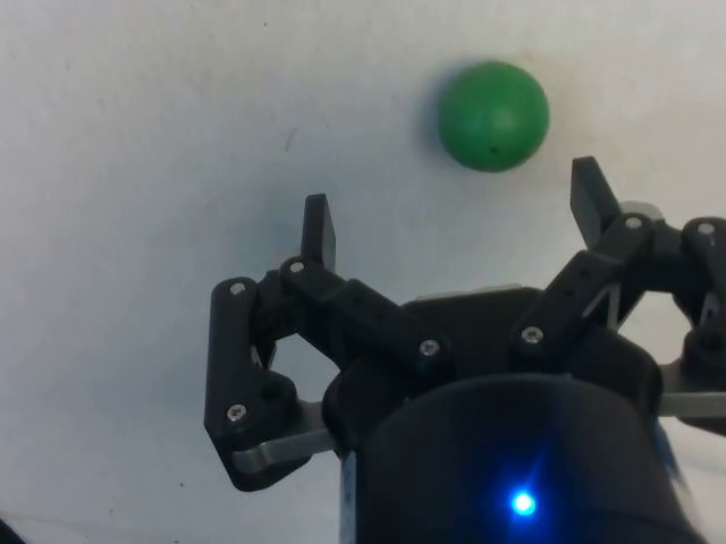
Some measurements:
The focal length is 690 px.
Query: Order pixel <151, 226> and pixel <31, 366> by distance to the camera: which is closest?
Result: Comparing how far pixel <151, 226> and pixel <31, 366> are from the camera, the nearer is pixel <151, 226>.
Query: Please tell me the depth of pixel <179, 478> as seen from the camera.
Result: From the viewpoint of this photo, pixel <179, 478> is 50.0 centimetres away.
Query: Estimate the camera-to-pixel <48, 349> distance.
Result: Pixel <48, 349> has a depth from the camera of 40.7 centimetres.
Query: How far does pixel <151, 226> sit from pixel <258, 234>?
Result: The distance of pixel <258, 234> from pixel <151, 226> is about 5.3 centimetres.
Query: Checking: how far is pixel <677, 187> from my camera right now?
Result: The z-distance from the camera to pixel <677, 187> is 32.7 centimetres.
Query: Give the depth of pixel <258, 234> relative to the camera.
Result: The camera sees pixel <258, 234> at a depth of 34.8 centimetres.
